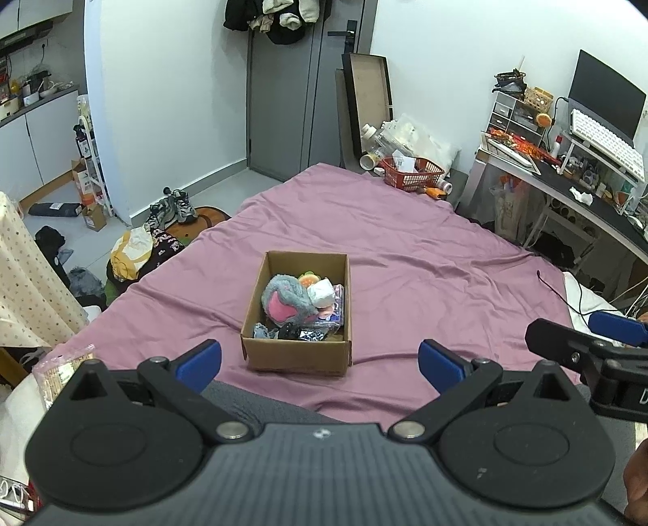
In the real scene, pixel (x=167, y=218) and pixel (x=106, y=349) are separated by 1.100 meters, point to point.
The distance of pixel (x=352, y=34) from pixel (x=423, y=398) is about 1.412 meters.
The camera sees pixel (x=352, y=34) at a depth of 1.051 meters.
